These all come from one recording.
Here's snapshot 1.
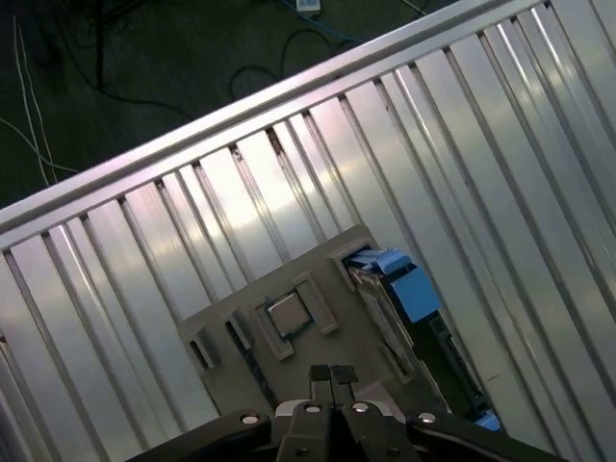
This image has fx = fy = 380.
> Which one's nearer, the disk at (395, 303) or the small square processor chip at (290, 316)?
Closer: the disk
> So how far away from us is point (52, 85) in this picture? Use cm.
118.6 cm.
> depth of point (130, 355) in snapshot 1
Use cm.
Estimated at 36.5 cm.
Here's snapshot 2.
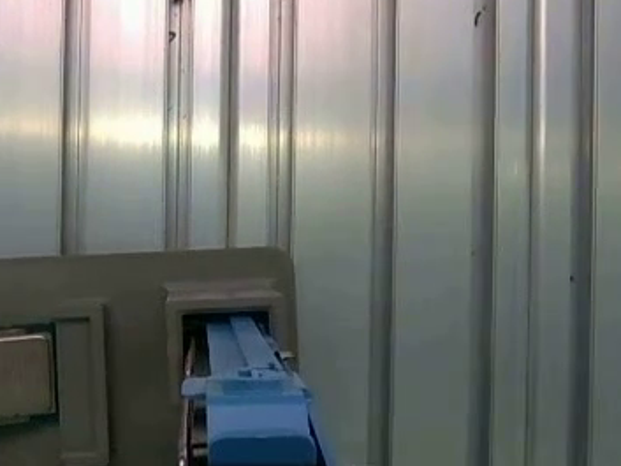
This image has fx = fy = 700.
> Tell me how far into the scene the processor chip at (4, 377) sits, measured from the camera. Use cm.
Roughly 23.7 cm.
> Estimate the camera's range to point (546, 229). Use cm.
The depth is 29.0 cm.
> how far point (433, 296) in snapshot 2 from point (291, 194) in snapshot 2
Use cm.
It's about 6.9 cm.
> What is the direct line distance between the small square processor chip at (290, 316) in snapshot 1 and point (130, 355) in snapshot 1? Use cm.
Straight line: 16.0 cm.
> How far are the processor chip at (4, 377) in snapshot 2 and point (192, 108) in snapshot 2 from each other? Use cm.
Just about 12.2 cm.
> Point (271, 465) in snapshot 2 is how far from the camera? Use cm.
11.5 cm, roughly.
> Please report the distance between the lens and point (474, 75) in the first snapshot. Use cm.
I'd say 38.9 cm.
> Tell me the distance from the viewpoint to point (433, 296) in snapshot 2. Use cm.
The camera is 28.2 cm from point (433, 296) in snapshot 2.
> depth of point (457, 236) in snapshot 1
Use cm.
38.3 cm, roughly.
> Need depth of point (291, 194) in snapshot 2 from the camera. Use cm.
Approximately 27.3 cm.
